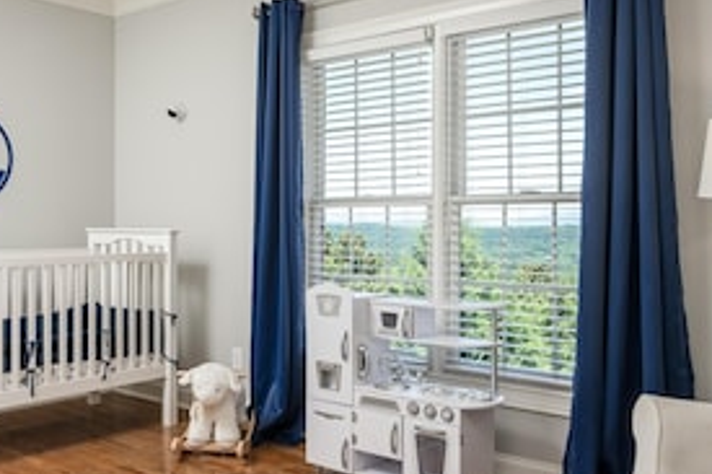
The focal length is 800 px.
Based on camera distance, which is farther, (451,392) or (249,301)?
(249,301)

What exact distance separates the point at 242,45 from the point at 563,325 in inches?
85.9

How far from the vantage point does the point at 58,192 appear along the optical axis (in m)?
4.57

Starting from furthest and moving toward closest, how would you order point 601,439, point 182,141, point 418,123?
point 182,141 → point 418,123 → point 601,439

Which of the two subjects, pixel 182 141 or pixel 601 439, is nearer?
pixel 601 439

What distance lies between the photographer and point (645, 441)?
7.79 ft

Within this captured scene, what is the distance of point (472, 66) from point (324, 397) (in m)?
1.57

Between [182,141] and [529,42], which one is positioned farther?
[182,141]

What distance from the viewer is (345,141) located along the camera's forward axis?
4011mm

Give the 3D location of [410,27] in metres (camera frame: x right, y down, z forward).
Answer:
(0.22, -0.96, 3.74)

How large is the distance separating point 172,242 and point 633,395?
2256 mm

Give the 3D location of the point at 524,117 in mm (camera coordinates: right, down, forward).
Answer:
(663, -492, 3474)

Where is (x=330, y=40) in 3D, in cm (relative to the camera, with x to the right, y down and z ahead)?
(-15, -98, 399)

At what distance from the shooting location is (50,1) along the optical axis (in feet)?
14.7

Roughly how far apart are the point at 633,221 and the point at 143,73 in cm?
296

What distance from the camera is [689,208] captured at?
3128mm

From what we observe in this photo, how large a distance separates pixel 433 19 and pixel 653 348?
1656mm

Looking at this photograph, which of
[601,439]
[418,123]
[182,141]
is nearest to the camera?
[601,439]

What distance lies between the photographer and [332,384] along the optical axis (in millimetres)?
3499

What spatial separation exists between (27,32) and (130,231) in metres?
1.32

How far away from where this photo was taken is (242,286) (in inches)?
169

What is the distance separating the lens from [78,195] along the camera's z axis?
4689 millimetres

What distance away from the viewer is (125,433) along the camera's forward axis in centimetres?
395
